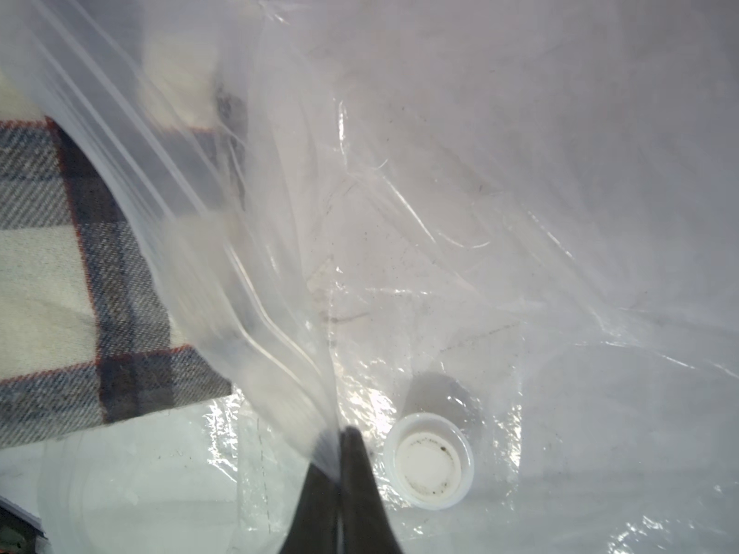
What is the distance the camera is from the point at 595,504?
0.212 meters

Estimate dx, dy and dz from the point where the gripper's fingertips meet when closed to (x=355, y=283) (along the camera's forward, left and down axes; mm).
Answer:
(128, 1, -45)

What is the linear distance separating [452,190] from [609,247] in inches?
3.72

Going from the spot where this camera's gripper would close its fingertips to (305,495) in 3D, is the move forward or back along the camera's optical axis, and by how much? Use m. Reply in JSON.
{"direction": "back", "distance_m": 0.027}

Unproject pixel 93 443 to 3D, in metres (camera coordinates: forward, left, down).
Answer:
(0.279, 0.273, 0.154)

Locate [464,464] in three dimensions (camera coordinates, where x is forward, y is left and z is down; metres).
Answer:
(0.214, -0.061, 0.115)

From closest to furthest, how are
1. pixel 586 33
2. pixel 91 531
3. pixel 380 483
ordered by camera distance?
pixel 586 33 → pixel 380 483 → pixel 91 531

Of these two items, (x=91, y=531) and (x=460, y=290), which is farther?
(x=91, y=531)

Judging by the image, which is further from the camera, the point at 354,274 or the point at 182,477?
the point at 182,477

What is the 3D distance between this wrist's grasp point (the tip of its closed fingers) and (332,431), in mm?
144

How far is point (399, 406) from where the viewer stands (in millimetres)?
226

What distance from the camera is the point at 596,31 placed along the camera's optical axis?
0.629 feet

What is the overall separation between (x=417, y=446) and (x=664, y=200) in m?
0.200

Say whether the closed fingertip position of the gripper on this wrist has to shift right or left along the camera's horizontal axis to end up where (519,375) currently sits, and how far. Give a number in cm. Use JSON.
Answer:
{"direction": "right", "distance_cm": 10.5}

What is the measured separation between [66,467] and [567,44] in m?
0.538

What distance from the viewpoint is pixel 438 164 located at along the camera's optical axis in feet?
0.685

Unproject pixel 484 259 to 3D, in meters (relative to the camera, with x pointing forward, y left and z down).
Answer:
(0.210, -0.072, -0.010)

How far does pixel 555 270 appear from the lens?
20.5 centimetres

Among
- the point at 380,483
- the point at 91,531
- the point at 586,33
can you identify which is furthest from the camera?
the point at 91,531

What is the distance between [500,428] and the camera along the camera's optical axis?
21.7 centimetres

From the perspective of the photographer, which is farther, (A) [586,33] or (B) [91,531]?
(B) [91,531]

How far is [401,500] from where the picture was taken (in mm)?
233

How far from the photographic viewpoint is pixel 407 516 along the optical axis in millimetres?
234

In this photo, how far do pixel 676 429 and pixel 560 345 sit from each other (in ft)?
0.243

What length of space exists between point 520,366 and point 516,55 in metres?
0.180

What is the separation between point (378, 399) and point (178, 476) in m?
0.202

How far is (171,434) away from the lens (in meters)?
0.262
